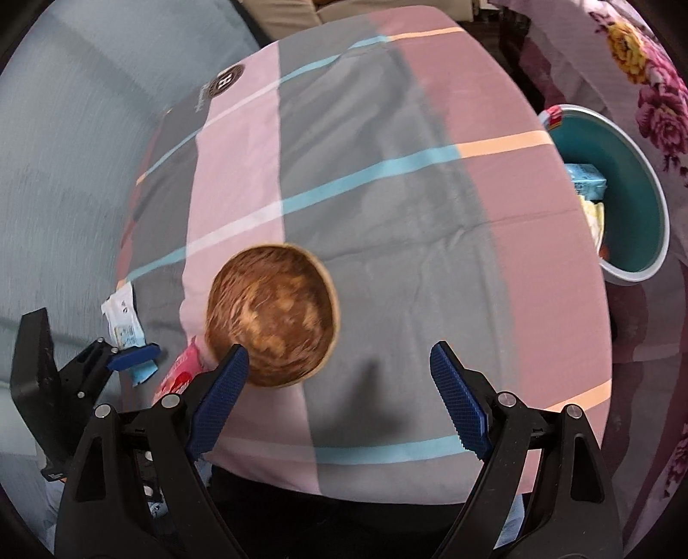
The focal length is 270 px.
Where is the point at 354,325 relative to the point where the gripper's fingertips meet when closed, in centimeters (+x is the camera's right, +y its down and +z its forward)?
(1.0, -0.3, 5.4)

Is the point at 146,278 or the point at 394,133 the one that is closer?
the point at 394,133

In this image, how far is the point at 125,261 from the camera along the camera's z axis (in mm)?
325

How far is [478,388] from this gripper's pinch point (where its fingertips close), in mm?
70

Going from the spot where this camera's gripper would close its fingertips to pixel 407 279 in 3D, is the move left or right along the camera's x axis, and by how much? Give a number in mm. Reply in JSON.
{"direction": "right", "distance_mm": 45}

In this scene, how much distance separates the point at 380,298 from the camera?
180mm

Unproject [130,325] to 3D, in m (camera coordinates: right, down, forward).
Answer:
(-0.277, 0.063, 0.267)

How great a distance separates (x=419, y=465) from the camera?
0.147 metres

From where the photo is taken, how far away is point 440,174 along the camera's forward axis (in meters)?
0.181

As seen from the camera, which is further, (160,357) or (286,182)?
(160,357)

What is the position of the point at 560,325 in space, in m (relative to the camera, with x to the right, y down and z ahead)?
(0.152, 0.033, 0.133)

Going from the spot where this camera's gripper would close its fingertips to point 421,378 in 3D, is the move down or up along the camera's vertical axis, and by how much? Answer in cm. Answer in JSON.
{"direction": "down", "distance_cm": 3.0}

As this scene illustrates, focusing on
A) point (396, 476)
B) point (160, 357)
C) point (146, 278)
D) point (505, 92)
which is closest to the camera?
point (396, 476)

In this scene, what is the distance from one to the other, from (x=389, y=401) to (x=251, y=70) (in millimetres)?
478

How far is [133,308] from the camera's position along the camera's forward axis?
288 mm

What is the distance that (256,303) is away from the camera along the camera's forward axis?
20.3 centimetres

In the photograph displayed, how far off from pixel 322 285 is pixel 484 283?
4.30 inches

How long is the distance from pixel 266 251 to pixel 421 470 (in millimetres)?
196

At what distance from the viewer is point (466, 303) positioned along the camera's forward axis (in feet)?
0.524

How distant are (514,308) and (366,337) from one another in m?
0.104

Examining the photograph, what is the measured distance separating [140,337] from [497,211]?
40.9 centimetres

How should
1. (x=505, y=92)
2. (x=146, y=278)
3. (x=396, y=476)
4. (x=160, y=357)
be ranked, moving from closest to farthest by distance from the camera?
(x=396, y=476)
(x=505, y=92)
(x=160, y=357)
(x=146, y=278)

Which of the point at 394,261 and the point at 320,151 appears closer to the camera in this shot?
the point at 394,261

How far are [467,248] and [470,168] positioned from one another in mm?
66

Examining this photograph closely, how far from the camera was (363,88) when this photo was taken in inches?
8.78

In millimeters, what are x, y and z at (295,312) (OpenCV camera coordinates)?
(-34, 26, 198)

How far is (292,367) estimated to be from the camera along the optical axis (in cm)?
17.9
